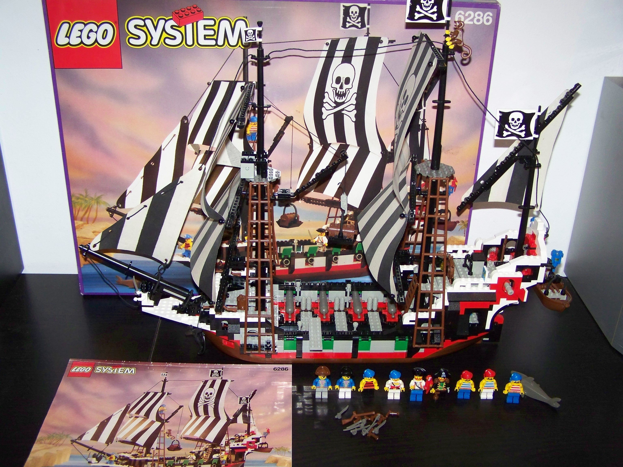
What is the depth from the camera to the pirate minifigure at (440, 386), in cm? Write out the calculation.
Edges: (444, 368), (434, 399)
Actual size parallel to the image plane ~ 4.1 cm
Size in pixels = sqrt((444 - 434)**2 + (399 - 368)**2) = 33 px
Focal length ~ 680 px
Distance from the camera = focal length * actual size / size in pixels = 680 * 4.1 / 33 = 84.5 cm
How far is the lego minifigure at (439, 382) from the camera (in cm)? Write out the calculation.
Edges: (444, 368), (434, 400)
Actual size parallel to the image plane ~ 4.1 cm
Size in pixels = sqrt((444 - 434)**2 + (400 - 368)**2) = 34 px
Distance from the camera = focal length * actual size / size in pixels = 680 * 4.1 / 34 = 82.0 cm
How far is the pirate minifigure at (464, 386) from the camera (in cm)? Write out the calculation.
Edges: (465, 370), (465, 399)
Actual size parallel to the image plane ~ 3.7 cm
Size in pixels = 399 - 370 = 29 px
Distance from the camera = focal length * actual size / size in pixels = 680 * 3.7 / 29 = 86.8 cm
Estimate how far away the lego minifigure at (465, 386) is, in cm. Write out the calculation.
Edges: (465, 370), (465, 399)
Actual size parallel to the image plane ~ 3.7 cm
Size in pixels = 399 - 370 = 29 px
Distance from the camera = focal length * actual size / size in pixels = 680 * 3.7 / 29 = 86.8 cm
